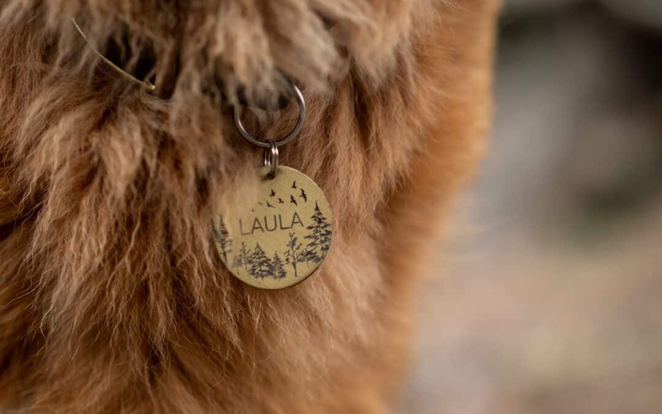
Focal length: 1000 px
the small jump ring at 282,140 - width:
1.7 centimeters
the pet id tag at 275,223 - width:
2.9 centimeters
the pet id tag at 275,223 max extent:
5.1 centimeters
